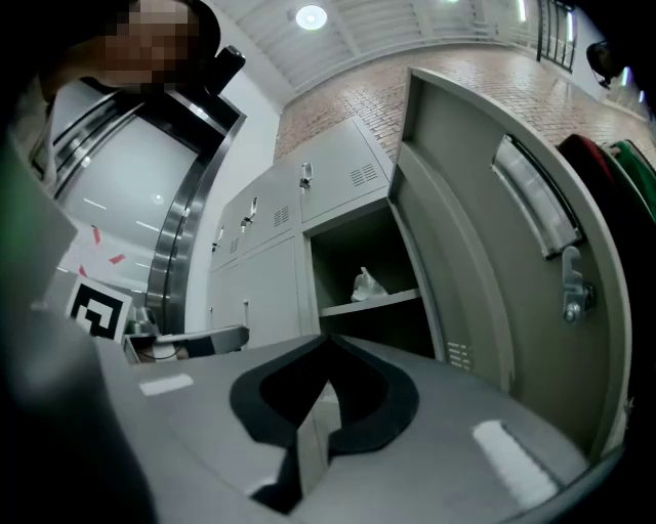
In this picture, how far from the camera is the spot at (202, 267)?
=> 0.675 m.
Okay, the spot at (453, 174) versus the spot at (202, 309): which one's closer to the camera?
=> The spot at (453, 174).
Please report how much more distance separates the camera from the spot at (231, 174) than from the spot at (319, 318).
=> 0.629 m.
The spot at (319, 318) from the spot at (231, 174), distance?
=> 1.266 m.
